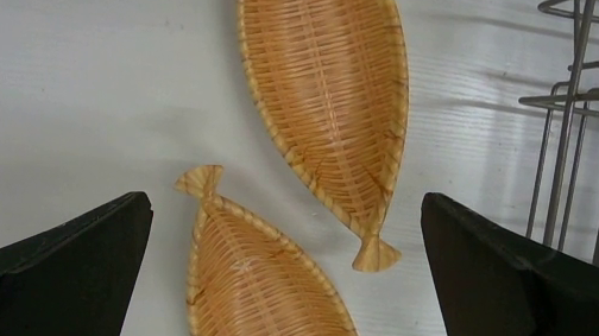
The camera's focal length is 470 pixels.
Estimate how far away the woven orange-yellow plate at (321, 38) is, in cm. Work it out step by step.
Physical size ≈ 10.4 cm
Edges: (249, 79), (404, 50)
Apparent size = √((404 − 249)² + (79 − 50)²) = 158 px
Depth = focal length × physical size / apparent size = 470 × 10.4 / 158 = 30.9 cm
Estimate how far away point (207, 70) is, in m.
0.324
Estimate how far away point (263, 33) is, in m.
0.307
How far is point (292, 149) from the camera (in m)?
0.301
